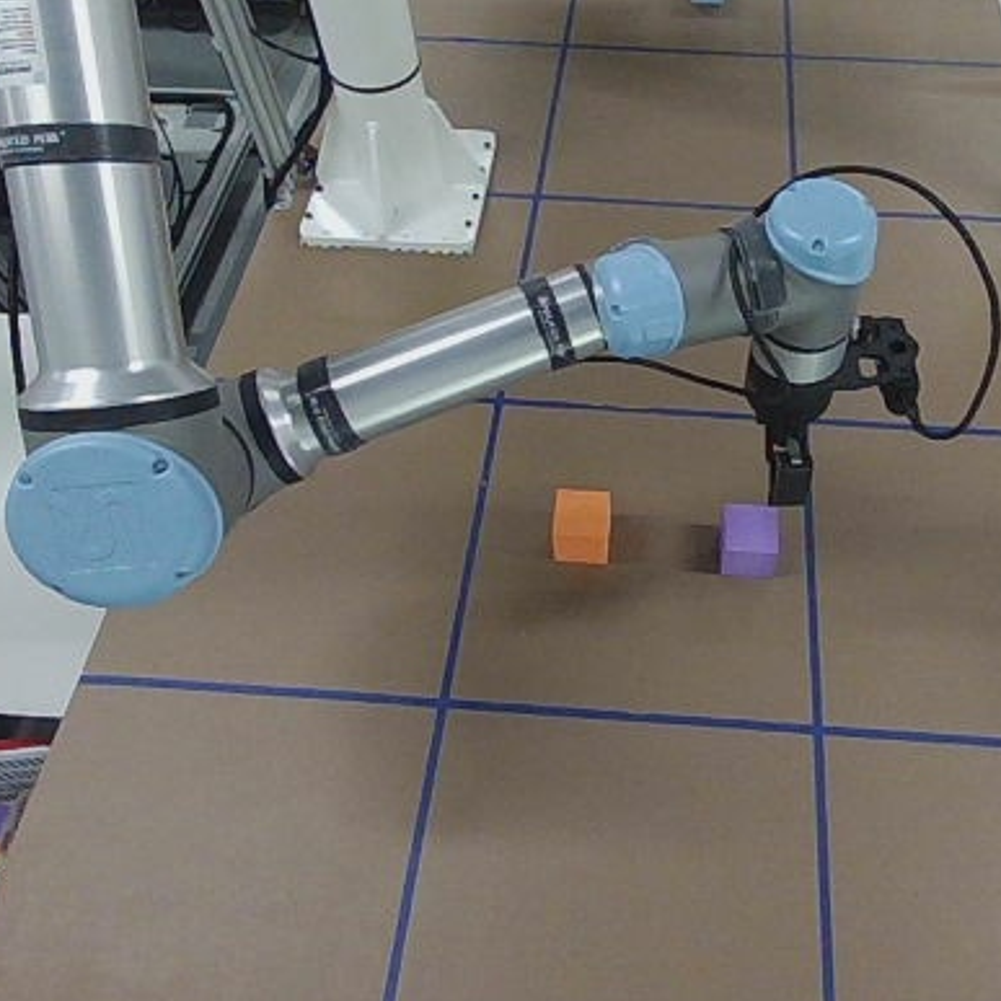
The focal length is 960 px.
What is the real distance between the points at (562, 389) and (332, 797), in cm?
56.2
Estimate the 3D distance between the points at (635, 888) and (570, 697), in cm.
20.1
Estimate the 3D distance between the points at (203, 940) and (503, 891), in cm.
28.0
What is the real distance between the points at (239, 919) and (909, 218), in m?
1.250
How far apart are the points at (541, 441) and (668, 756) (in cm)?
42.7
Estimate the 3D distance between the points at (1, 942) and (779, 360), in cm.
89.3
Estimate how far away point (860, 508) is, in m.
1.160
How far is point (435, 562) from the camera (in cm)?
111.8
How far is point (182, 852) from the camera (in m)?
0.935
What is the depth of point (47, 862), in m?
0.928
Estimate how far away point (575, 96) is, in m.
1.627
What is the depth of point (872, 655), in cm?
105.4
